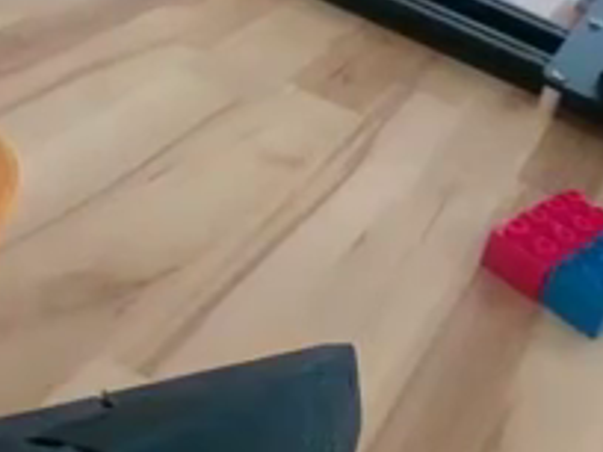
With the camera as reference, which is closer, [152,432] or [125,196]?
[152,432]

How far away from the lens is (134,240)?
400 millimetres

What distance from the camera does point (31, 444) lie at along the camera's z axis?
0.068 metres

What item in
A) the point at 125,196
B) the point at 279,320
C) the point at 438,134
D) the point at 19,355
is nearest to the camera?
the point at 19,355

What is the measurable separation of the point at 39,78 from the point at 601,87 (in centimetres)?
30.2

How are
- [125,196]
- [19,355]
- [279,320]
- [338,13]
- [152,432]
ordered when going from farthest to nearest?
[338,13], [125,196], [279,320], [19,355], [152,432]

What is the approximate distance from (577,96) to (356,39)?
13.6 centimetres

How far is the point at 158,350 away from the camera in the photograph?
35.6 centimetres

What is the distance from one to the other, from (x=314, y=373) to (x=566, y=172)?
43.8 centimetres

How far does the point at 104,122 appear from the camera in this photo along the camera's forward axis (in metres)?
0.460

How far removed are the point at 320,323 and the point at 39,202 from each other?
4.69 inches

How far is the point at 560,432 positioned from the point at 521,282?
83 mm

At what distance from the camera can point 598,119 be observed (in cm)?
56.0

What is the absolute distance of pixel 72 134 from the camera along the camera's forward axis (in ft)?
1.467

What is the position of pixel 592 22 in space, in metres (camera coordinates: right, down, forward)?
(0.193, -0.138, 0.618)

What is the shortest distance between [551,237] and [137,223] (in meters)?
0.174

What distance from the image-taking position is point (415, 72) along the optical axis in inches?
22.09

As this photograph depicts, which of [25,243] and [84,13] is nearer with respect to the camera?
[25,243]

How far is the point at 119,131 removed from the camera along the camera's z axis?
1.494ft

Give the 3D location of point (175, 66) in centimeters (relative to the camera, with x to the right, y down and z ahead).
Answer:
(-5.9, -8.0, 51.0)

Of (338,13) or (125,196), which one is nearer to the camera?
(125,196)

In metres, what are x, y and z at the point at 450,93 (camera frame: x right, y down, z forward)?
(0.086, -0.077, 0.550)

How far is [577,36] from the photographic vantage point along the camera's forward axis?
59.1 centimetres
